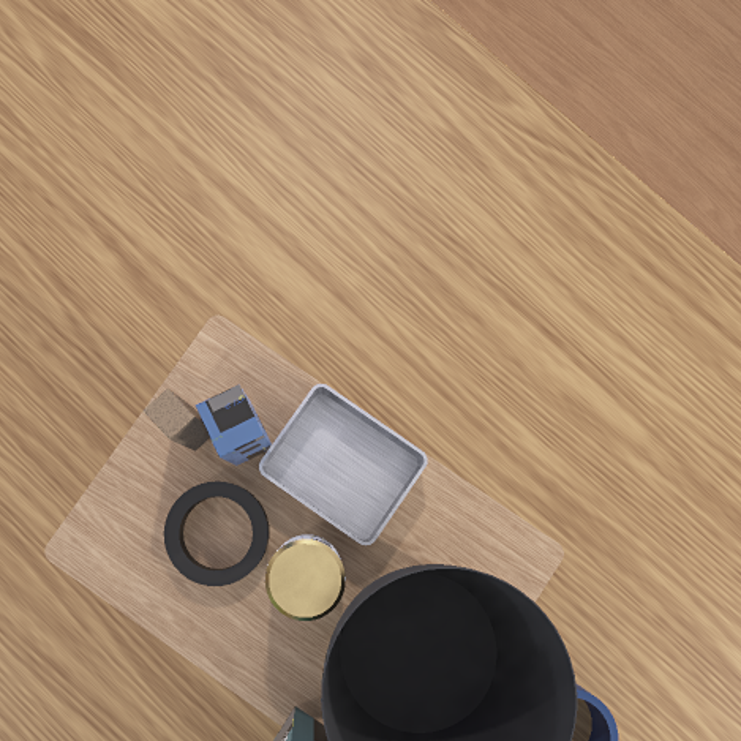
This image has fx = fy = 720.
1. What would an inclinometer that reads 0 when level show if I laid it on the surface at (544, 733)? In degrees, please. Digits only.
86
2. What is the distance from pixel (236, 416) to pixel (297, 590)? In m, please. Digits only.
0.17
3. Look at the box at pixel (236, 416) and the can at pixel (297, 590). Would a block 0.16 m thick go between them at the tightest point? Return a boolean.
False
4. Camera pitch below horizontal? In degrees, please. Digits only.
79
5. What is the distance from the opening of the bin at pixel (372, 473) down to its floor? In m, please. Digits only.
0.04
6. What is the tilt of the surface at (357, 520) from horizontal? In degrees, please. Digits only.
0
